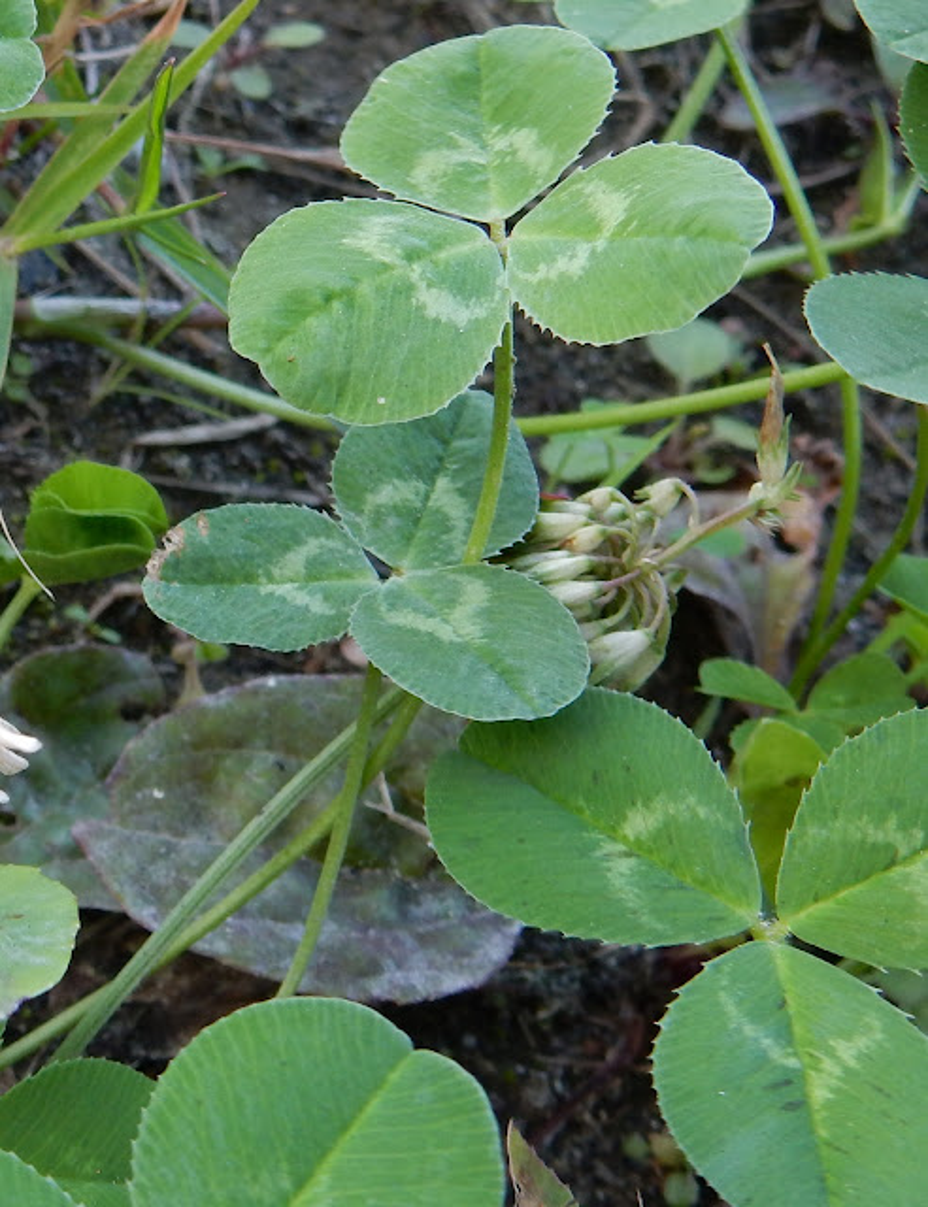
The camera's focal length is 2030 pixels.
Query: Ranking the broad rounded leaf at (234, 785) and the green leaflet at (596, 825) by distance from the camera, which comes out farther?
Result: the broad rounded leaf
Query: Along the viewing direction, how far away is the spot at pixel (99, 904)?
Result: 0.156 metres
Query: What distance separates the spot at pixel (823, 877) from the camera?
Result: 0.133 metres
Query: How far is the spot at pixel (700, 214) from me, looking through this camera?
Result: 0.135 metres
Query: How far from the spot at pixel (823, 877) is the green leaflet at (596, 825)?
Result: 0.015 metres
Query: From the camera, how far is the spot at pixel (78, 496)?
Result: 0.153 metres
